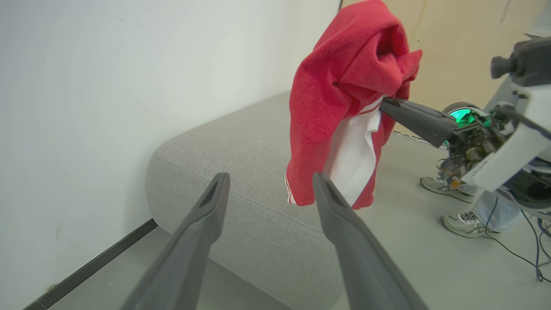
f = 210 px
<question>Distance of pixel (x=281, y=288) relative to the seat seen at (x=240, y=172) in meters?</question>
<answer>about 0.254 meters</answer>
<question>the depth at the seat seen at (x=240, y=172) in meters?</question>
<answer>about 0.455 meters</answer>
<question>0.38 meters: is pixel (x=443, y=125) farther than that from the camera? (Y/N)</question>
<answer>N</answer>
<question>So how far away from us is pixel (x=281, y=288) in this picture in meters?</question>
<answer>about 0.430 meters</answer>
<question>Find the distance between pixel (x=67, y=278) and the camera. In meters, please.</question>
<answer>about 0.489 meters</answer>
